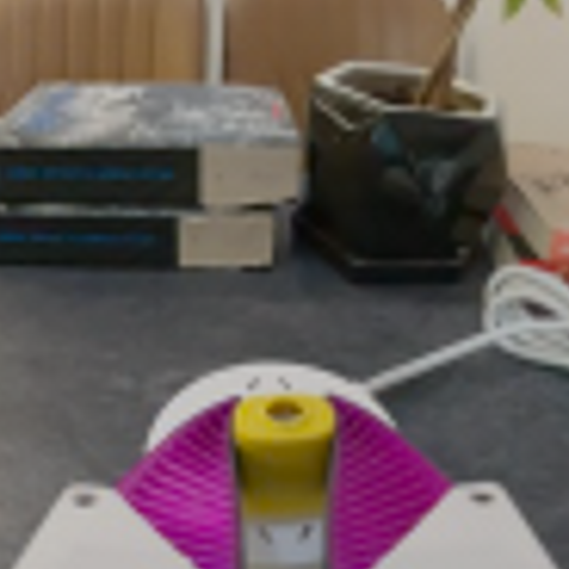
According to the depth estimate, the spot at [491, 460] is 0.23 meters from the camera.
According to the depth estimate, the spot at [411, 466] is 0.12 meters from the camera.
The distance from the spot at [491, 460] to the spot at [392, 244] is 0.15 meters.
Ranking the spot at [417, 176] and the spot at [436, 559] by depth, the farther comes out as the spot at [417, 176].
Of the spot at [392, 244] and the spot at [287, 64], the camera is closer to the spot at [392, 244].
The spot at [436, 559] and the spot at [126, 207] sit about 0.28 meters from each other.
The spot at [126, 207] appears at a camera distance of 0.32 meters.
